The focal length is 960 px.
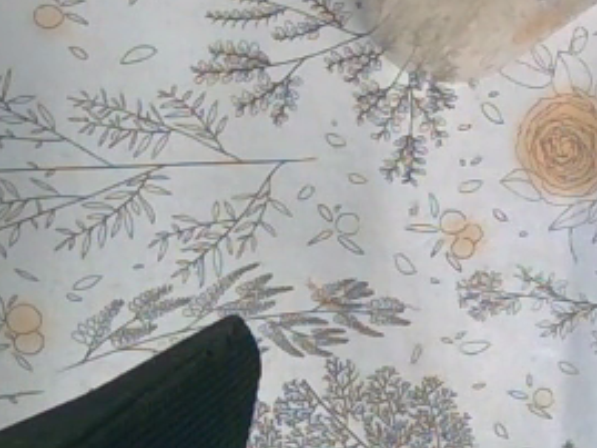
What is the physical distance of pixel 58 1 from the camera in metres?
0.337

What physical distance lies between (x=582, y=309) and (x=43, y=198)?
0.609 feet

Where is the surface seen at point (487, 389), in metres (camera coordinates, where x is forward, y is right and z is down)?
(0.338, 0.067, 0.059)

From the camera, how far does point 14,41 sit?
33.6 centimetres

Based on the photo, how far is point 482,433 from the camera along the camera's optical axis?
13.30 inches

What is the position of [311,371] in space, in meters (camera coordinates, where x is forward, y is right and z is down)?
(0.337, 0.006, 0.050)

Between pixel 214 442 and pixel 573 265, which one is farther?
pixel 573 265

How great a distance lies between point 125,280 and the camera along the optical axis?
33.6cm

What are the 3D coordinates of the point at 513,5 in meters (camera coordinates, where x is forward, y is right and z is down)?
(0.216, 0.049, -0.051)

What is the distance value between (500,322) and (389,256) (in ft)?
0.153

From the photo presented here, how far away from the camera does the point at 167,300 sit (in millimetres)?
336

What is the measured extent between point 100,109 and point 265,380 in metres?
0.104

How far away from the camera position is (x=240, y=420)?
148 mm

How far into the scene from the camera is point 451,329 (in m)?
0.338

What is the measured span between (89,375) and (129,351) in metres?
0.014

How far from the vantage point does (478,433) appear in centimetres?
33.8

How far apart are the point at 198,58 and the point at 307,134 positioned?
0.141 ft

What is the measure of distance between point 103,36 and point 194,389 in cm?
22.8

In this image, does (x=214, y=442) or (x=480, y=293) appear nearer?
(x=214, y=442)

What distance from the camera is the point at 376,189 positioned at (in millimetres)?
338
